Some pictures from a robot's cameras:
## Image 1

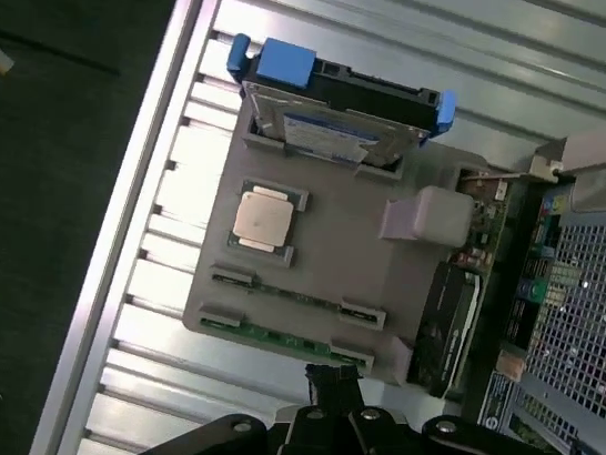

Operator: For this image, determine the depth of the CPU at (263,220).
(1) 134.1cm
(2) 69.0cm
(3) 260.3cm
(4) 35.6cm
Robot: 4
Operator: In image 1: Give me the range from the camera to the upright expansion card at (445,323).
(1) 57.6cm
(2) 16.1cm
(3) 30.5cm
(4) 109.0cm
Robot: 3
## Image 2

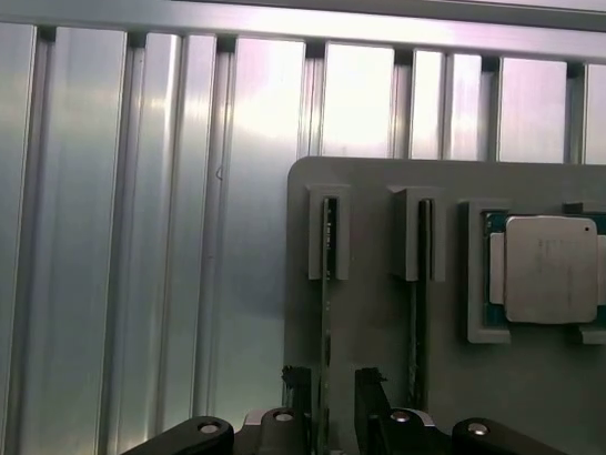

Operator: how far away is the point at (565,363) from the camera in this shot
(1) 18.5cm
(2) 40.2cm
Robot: 1
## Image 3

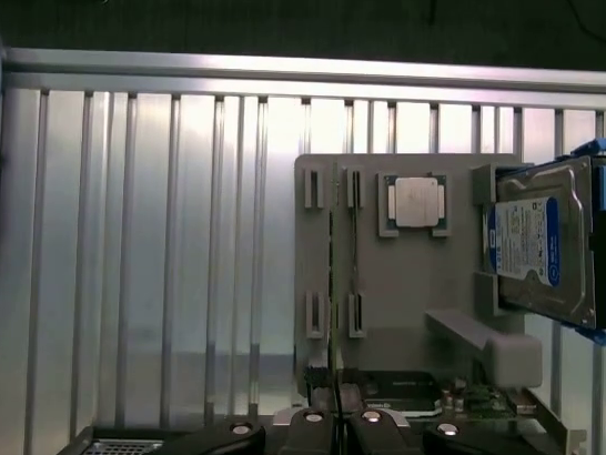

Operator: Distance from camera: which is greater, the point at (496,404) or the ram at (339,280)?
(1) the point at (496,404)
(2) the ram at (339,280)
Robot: 2
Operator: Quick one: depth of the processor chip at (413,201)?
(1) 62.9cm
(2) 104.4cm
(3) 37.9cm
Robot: 3
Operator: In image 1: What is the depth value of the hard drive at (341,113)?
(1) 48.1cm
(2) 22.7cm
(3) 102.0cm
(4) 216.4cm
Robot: 2
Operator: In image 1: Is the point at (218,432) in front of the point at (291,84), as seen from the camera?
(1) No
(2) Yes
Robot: 2
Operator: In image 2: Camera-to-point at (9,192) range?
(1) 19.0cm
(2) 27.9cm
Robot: 1
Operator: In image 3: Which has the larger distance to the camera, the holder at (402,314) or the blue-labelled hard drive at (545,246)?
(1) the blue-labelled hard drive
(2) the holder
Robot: 2
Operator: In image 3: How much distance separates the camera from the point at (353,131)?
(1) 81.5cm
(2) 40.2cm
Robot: 2
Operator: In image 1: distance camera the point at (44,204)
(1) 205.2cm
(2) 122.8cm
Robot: 2
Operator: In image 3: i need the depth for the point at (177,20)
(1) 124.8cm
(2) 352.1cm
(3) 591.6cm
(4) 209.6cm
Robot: 1
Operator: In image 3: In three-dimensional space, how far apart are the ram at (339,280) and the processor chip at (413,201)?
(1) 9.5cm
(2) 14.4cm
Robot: 1
